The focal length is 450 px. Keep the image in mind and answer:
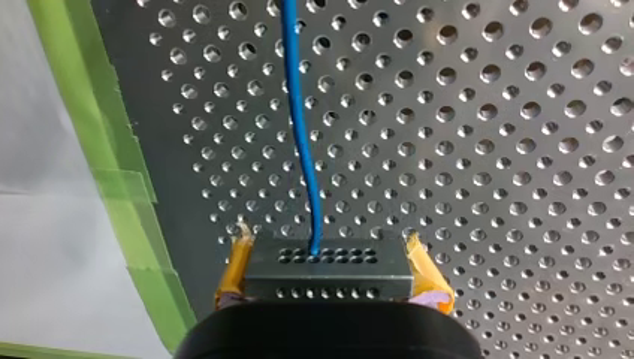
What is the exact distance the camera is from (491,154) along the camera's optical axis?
0.790ft

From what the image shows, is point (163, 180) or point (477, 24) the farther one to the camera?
point (163, 180)

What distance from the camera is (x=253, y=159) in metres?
0.273

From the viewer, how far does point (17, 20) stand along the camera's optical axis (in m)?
0.256

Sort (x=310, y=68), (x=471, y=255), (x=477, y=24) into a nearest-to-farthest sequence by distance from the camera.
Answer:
(x=477, y=24) < (x=310, y=68) < (x=471, y=255)

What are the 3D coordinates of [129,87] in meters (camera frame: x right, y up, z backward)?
(-0.110, 0.061, -0.263)

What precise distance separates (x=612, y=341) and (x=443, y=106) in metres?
0.208

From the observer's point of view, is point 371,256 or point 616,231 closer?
point 371,256

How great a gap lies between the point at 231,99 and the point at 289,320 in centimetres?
19.5

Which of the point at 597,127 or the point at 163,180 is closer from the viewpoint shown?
the point at 597,127

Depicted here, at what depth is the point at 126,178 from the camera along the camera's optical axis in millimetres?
304

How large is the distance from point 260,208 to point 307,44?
11.4cm

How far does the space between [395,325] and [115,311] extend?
0.388 metres

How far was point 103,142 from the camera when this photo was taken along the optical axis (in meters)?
0.290

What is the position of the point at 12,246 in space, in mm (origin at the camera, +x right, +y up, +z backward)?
(-263, -46, -388)

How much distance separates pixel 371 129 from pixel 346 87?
27 millimetres

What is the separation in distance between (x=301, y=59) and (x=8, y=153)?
236mm

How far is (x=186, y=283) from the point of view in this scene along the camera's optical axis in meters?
0.355

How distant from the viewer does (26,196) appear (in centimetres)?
34.5

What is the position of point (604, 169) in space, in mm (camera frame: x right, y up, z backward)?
(147, 12, -233)

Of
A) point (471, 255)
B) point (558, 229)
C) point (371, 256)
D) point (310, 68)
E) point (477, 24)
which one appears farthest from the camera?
point (471, 255)

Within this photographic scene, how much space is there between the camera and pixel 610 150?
0.227 metres

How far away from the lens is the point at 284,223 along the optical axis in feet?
0.978
